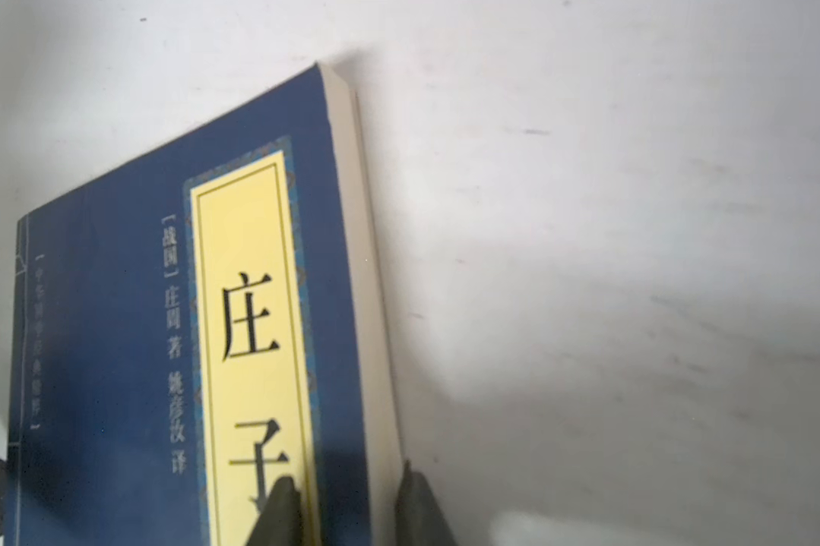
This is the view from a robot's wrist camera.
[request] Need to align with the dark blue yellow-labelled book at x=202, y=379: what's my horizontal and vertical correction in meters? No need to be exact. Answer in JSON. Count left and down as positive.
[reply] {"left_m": 0.03, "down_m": -0.01}
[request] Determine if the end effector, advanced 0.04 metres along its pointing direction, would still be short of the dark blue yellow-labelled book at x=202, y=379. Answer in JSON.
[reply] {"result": false}
